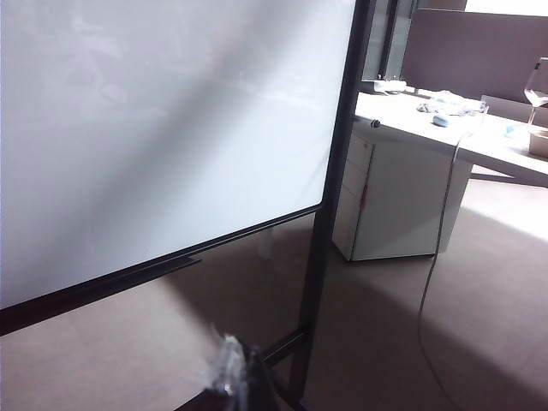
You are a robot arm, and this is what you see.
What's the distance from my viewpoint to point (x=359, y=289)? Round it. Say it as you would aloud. one hundred seventy-one centimetres
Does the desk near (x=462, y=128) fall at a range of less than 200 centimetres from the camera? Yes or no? yes
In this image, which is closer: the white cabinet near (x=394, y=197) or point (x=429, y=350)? point (x=429, y=350)
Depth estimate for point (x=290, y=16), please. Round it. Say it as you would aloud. fifty-five centimetres
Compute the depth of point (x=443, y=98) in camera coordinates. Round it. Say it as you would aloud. one hundred sixty centimetres
